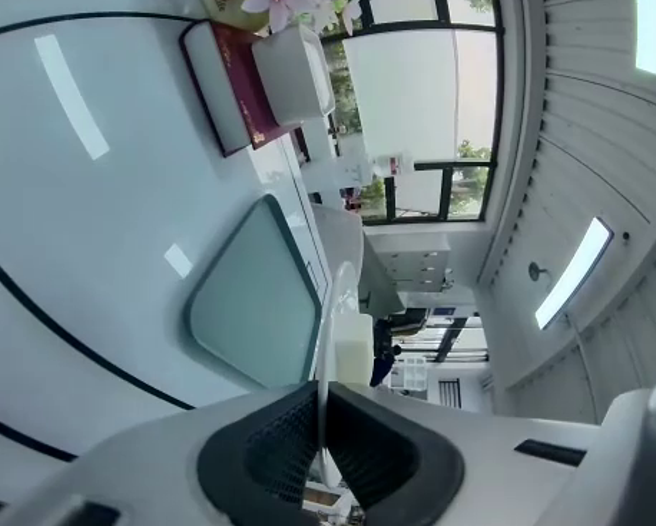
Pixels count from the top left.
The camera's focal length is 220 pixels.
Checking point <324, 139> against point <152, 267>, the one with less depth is point <152, 267>.
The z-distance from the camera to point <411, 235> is 3.22m.
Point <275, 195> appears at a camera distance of 0.37m.
